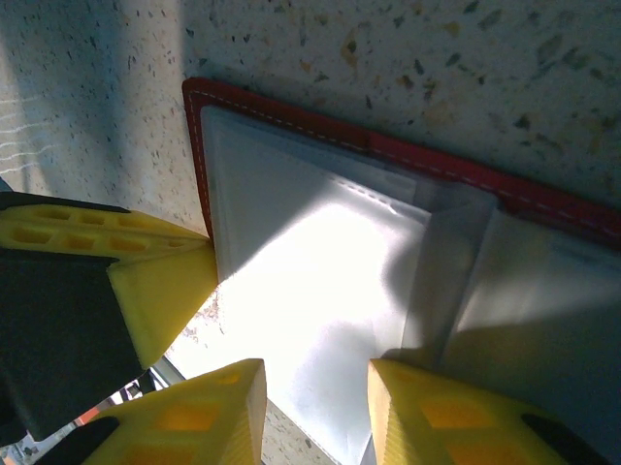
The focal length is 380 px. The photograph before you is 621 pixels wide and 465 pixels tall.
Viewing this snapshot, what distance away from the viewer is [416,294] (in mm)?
73

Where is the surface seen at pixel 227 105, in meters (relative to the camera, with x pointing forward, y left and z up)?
(0.096, 0.021, 0.033)

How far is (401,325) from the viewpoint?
0.079 meters

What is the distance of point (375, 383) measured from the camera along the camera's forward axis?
0.084 m

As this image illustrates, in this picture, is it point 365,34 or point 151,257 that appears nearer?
point 365,34

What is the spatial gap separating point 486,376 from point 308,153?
56 millimetres

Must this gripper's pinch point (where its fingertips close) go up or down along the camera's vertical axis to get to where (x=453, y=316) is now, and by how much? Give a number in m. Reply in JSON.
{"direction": "up", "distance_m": 0.020}

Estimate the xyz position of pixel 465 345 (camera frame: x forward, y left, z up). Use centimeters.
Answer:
(7.1, -2.9, -2.1)

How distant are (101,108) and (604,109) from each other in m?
0.168

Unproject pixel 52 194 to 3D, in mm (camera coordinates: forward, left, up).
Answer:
(279, 192, 31)

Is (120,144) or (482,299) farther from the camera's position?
(120,144)

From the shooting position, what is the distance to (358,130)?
0.241ft

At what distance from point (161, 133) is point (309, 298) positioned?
0.262 ft

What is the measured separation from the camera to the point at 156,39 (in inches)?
4.30

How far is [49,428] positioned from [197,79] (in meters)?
0.103

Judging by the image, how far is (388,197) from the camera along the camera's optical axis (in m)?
0.069

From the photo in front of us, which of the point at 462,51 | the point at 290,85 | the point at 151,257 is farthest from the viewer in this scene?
the point at 151,257

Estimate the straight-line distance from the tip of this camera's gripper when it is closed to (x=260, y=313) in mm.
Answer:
34

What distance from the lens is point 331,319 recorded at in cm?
9.4

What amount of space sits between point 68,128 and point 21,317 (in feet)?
0.455

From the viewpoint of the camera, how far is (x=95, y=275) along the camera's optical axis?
0.310 ft

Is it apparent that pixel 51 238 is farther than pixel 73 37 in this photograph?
No

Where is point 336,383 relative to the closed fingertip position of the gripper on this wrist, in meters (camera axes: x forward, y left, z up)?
(0.012, -0.005, -0.006)

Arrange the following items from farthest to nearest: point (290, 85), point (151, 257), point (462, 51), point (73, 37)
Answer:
point (73, 37), point (151, 257), point (290, 85), point (462, 51)

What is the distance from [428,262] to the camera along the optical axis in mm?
69

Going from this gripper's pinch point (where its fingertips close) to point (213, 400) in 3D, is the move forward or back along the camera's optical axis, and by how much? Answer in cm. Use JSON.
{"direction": "back", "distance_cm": 2.3}

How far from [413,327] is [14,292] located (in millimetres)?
91
